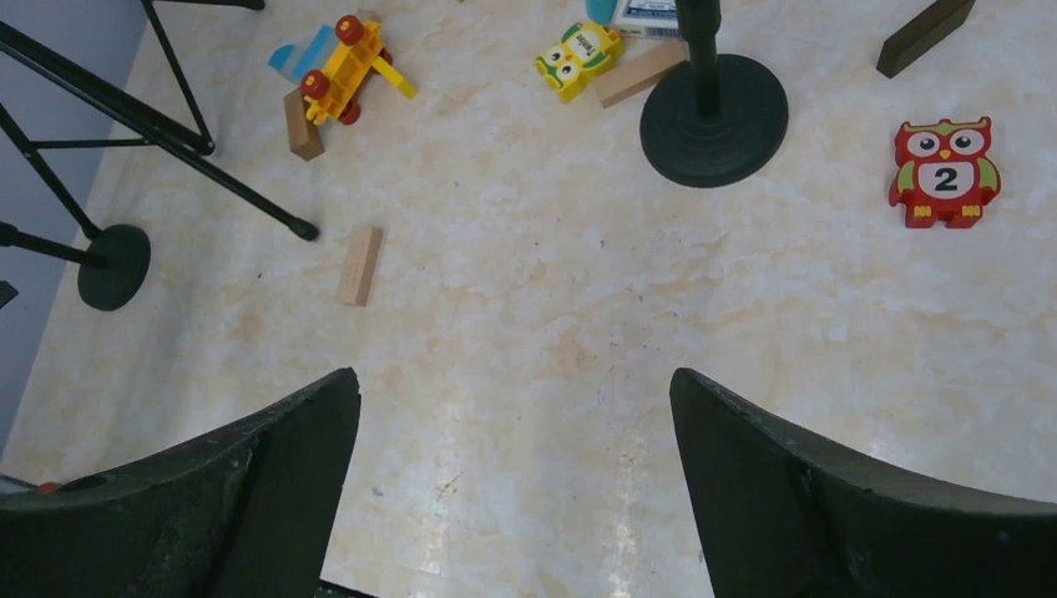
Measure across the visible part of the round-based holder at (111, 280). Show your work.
True size ≈ 10.5 cm
Edges: (97, 307), (132, 226)
Apparent size = √((132 - 97)² + (307 - 226)²) = 88 px
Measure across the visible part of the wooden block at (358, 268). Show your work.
True size ≈ 7.5 cm
Edges: (349, 304), (369, 227)
Apparent size = √((369 - 349)² + (304 - 227)²) = 80 px
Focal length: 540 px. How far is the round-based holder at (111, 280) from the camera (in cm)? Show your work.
Distance = focal length × true size / apparent size = 540 × 10.5 / 88 = 64.4 cm
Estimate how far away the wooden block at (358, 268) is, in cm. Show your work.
Distance = focal length × true size / apparent size = 540 × 7.5 / 80 = 50.6 cm
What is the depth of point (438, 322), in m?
0.473
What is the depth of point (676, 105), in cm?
42.1
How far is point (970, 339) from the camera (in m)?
0.329
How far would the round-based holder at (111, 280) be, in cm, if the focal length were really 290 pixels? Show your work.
Distance = focal length × true size / apparent size = 290 × 10.5 / 88 = 34.6 cm
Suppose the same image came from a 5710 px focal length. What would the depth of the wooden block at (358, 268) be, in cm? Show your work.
Distance = focal length × true size / apparent size = 5710 × 7.5 / 80 = 535.3 cm
